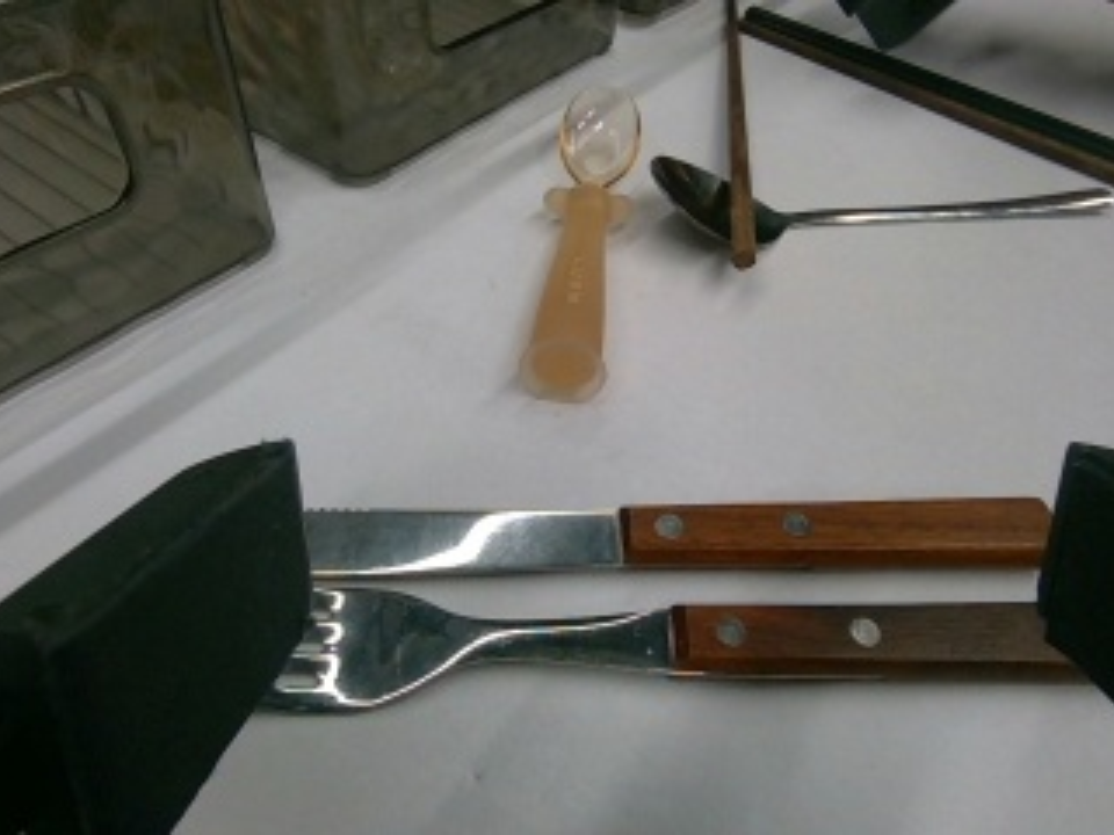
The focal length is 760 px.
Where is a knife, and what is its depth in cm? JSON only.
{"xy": [931, 530], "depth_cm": 16.4}
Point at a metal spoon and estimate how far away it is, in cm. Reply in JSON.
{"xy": [694, 189], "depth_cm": 23.4}
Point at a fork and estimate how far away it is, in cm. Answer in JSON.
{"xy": [381, 645], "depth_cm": 14.2}
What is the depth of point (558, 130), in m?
0.258
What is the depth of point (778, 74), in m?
0.324
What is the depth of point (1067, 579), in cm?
8.1
